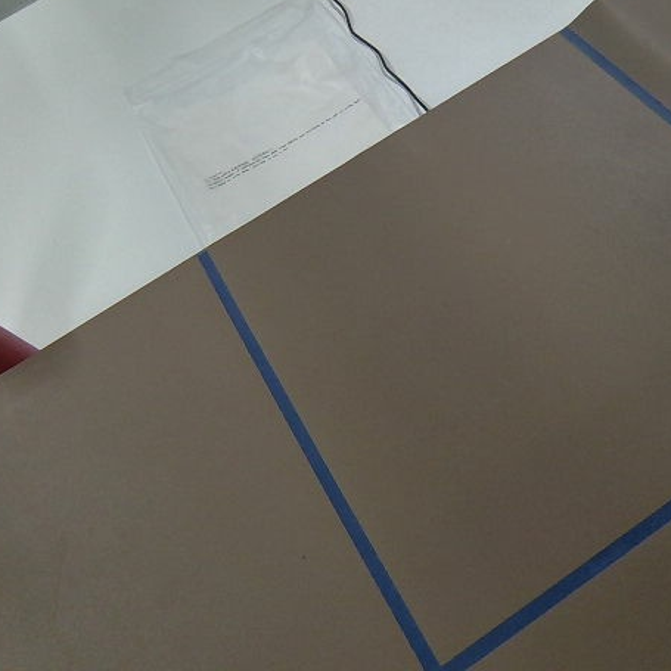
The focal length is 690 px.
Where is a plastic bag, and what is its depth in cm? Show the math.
Position in the image: (282, 99)
Edge pixels: (163, 169), (365, 47)
Apparent size = sqrt((365 - 163)^2 + (169 - 47)^2) = 236 px
True size ≈ 28.7 cm
Distance = focal length * true size / apparent size = 690 * 28.7 / 236 = 83.9 cm
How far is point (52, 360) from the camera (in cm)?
58.7
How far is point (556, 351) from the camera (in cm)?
51.0
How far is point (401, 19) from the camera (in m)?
0.86
